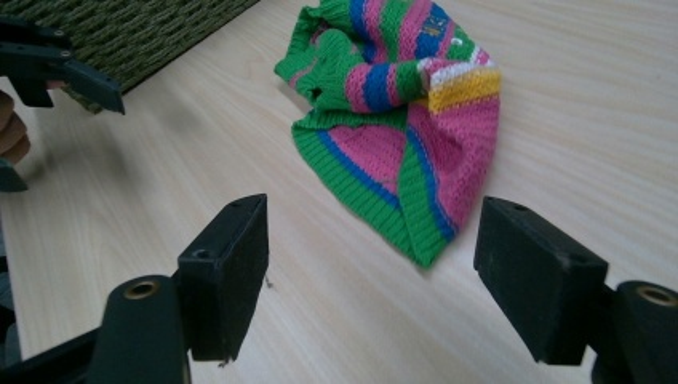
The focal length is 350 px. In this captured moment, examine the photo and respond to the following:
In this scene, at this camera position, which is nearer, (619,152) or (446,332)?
(446,332)

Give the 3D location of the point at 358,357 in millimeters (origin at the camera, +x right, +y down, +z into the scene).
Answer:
(10, 79, 164)

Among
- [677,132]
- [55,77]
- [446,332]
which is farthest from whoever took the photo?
[55,77]

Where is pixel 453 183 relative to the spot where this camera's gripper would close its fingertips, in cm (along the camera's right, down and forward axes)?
(4.9, -1.1, 6.2)

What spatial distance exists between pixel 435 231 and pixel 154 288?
139 mm

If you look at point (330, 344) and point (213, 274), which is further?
point (330, 344)

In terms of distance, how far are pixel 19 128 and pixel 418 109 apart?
1.017ft

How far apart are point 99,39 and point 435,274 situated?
0.35 metres

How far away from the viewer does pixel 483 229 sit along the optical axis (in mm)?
95

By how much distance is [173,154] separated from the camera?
0.28 m

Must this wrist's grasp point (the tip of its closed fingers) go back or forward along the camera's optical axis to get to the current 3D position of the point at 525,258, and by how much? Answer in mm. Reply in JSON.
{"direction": "back", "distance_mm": 35}

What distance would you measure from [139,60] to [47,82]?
0.11 metres

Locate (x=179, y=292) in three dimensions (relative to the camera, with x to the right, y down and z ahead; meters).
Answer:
(-0.030, 0.019, 0.066)

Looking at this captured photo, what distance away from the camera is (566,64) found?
22.2cm

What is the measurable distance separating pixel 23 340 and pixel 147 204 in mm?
111

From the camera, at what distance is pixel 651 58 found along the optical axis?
0.21 meters

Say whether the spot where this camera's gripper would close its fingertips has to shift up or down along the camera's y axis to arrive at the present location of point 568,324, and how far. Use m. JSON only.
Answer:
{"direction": "down", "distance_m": 0.019}

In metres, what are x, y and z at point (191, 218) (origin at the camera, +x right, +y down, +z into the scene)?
(-0.102, 0.018, 0.240)

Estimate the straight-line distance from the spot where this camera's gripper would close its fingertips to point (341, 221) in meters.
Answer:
0.09

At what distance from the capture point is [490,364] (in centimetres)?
14.9

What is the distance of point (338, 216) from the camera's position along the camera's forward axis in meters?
0.21

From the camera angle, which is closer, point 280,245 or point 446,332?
point 446,332

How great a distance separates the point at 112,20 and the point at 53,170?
0.482ft

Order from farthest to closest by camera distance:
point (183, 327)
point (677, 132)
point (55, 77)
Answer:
point (55, 77) → point (677, 132) → point (183, 327)

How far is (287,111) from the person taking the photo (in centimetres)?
27.1

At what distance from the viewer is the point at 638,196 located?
0.17m

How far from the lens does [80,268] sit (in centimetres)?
24.3
